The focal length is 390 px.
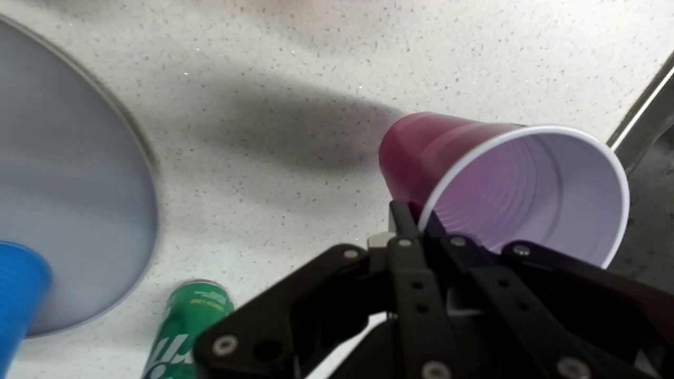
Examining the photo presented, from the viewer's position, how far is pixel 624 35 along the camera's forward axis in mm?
287

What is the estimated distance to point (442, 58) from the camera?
0.905 ft

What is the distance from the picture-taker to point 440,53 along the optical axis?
0.900 ft

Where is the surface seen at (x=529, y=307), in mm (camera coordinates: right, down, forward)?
(44, 27, 90)

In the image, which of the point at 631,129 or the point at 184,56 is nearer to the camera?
the point at 184,56

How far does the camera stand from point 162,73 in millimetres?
254

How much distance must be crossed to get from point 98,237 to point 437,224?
0.888ft

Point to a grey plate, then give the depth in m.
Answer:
(90, 173), 0.274 m

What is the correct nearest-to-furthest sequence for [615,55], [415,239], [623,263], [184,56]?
[415,239] < [184,56] < [615,55] < [623,263]

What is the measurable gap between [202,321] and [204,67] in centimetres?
18.4

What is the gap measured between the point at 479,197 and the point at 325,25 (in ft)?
0.49

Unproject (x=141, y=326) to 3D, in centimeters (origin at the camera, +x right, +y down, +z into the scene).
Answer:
(-17.9, 12.3, 34.9)

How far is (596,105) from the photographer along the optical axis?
0.31 m

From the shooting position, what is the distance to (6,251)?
0.28m

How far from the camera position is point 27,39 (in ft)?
0.76

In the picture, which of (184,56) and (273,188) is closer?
(184,56)

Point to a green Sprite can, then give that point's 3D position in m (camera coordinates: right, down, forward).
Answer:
[192, 322], at (-0.109, 0.099, 0.287)

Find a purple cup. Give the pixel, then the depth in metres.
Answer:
(416,152), 0.191 metres

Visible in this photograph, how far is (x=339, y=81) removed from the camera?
273 millimetres

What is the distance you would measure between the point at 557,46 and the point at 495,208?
147 mm
